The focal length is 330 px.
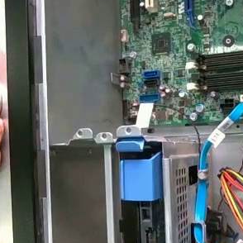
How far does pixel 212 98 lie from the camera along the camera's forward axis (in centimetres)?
32.5

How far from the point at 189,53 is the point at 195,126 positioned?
0.247ft

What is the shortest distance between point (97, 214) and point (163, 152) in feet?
0.440

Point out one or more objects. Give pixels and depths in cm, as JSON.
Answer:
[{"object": "disk", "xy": [141, 232], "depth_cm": 20.8}]

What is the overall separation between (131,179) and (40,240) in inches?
2.95

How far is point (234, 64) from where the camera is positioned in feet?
1.026

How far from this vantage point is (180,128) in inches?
13.66

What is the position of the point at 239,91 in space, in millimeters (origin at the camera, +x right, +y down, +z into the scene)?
(116, -31, 314)

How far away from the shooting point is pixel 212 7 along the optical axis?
33.4 cm

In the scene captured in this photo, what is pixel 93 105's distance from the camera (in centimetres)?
33.0

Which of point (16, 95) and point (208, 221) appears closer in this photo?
point (16, 95)

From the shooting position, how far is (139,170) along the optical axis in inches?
8.16

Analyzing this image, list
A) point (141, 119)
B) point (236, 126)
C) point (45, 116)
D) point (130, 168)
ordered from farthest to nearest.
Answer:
1. point (236, 126)
2. point (141, 119)
3. point (45, 116)
4. point (130, 168)

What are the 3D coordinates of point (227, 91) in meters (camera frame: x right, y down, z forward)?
(0.106, -0.031, 0.319)

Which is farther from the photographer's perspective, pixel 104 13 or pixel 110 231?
pixel 104 13

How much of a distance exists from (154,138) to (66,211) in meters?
0.110

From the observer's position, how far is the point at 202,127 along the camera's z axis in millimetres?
339

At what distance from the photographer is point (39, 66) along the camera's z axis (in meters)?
0.234
